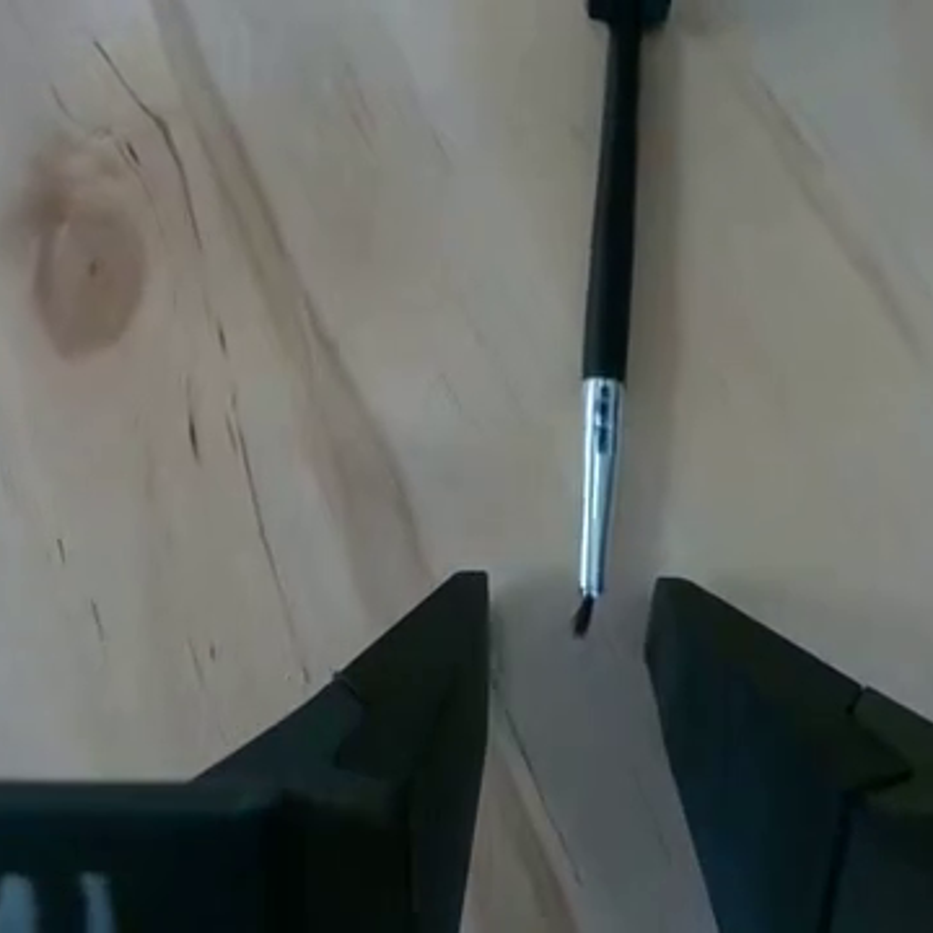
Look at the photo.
finger alignment to the silver ferrule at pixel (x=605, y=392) ... 0.3 cm to the right, 2.6 cm up
forward gap from fingertips along the gripper's pointing direction to the silver ferrule ... 1.9 cm
